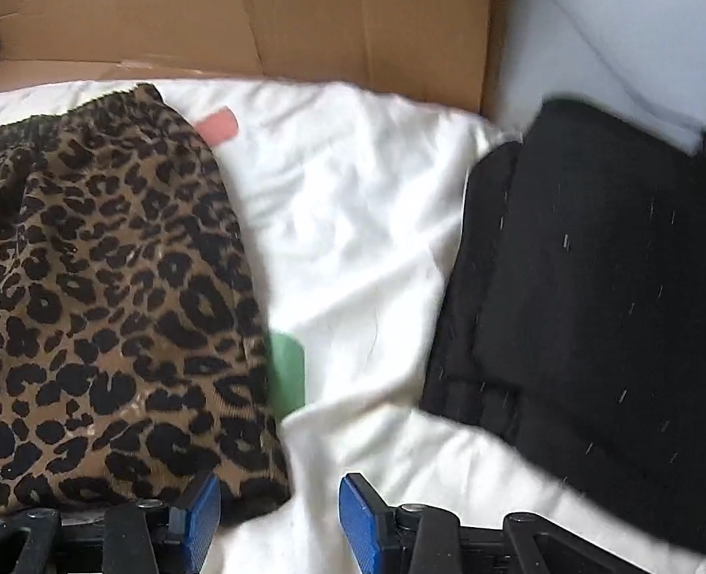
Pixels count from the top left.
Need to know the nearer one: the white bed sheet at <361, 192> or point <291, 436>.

Pretty sure it's point <291, 436>.

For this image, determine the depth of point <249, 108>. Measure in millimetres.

Looks like 407 millimetres.

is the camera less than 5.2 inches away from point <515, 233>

No

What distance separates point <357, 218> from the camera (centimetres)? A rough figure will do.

Its depth is about 32 centimetres.

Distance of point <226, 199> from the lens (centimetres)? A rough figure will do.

It's about 31 centimetres away.

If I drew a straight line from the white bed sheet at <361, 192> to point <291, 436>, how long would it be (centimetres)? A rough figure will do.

About 18 centimetres apart.

